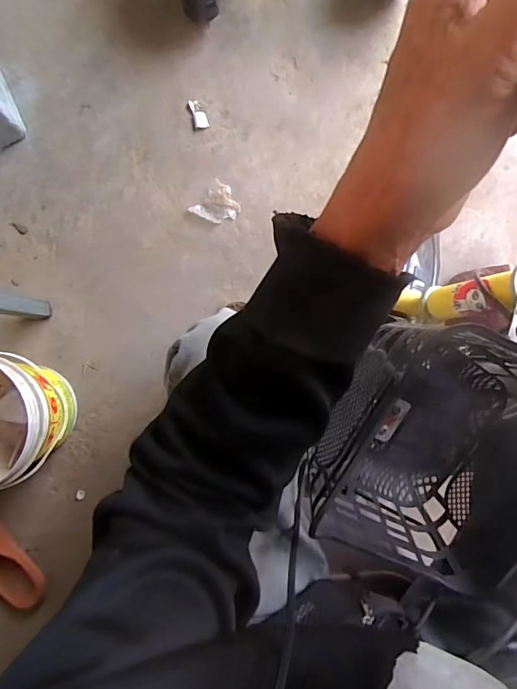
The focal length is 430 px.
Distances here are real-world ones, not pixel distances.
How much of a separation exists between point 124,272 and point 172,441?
629mm

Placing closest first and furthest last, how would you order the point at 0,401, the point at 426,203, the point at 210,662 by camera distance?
the point at 426,203 < the point at 210,662 < the point at 0,401

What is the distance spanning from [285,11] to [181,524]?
0.95 meters

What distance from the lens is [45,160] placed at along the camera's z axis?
817mm

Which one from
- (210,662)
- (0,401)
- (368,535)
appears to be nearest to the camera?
(210,662)

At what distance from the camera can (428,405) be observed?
44.2 cm

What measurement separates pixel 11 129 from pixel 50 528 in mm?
728

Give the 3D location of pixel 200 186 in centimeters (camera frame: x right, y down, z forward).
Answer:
(-11.3, -30.5, 83.1)

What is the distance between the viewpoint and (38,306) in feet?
2.56

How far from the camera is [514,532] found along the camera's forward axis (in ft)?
1.22

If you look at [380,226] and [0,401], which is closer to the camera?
[380,226]

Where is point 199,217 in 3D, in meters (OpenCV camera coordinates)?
(-0.113, -0.244, 0.827)

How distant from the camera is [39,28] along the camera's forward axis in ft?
2.57

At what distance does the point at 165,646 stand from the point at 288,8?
3.310 ft

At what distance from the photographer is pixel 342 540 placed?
0.35 m

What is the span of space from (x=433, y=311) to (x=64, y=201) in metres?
0.70

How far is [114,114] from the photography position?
0.81m

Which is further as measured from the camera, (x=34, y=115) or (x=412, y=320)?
(x=34, y=115)

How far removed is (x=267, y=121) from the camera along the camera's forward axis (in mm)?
838

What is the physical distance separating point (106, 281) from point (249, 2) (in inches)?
23.76

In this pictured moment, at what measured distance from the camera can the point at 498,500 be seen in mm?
401

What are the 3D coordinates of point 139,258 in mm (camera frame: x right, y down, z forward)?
(-226, -164, 821)
